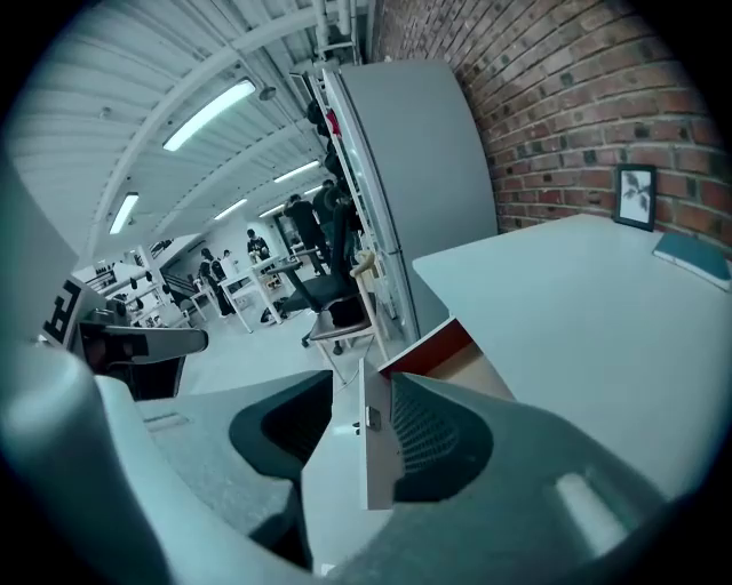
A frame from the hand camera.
Operator: How far is the spot at (427, 200) from where the picture was taken?
Robot: About 0.614 m.
Operator: the spot at (249, 358) further than 2.7 m from cam
Robot: No.
Operator: I'm wondering how far the spot at (388, 261) is from the spot at (450, 286).
Robot: About 0.548 m.
